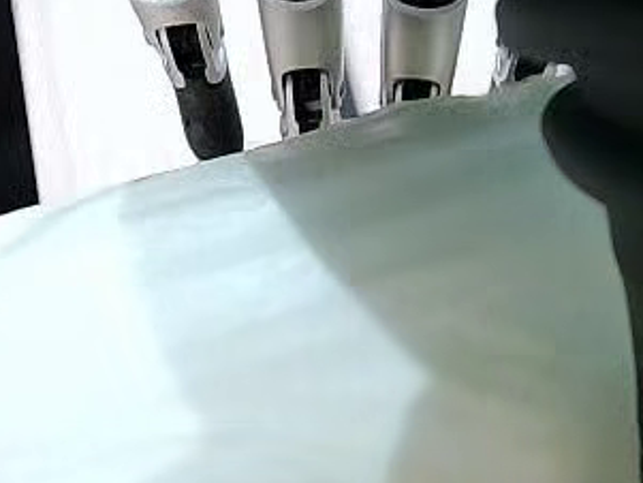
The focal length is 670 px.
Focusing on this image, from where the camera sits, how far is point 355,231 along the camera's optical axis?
0.346 ft

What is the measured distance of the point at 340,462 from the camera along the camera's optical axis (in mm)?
96

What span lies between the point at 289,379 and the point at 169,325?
0.071 ft

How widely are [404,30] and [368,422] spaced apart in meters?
0.090

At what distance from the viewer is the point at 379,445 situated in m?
0.096

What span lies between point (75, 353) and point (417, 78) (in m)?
0.096

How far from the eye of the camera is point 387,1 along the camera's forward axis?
0.146 metres

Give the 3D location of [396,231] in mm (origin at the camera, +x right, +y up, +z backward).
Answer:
(12, 1, -104)

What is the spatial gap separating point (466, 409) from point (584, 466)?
18 mm

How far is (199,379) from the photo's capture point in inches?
4.10

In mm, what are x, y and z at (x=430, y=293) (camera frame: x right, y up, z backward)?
(17, -8, -101)

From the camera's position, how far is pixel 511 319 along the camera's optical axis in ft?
0.323

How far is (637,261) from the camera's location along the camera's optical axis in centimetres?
6.7

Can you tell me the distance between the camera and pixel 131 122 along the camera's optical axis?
189 millimetres

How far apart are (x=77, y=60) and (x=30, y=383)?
114mm

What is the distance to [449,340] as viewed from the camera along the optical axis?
99 mm

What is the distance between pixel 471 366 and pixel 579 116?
4.4 centimetres

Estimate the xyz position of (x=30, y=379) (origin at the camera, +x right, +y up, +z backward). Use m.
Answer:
(-0.046, -0.022, -0.110)
